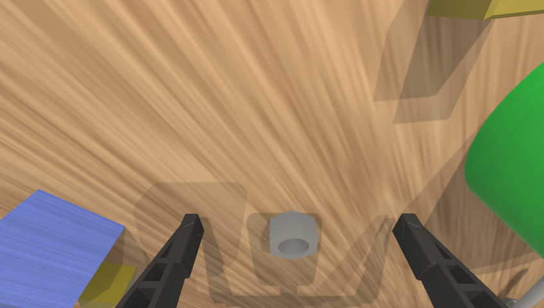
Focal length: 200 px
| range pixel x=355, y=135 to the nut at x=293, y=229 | 0.05m. |
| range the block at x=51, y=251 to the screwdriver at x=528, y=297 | 0.32m. |
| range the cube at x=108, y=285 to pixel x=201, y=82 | 0.16m. |
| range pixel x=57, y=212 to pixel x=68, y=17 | 0.10m. |
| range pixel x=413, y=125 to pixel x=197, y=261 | 0.16m. |
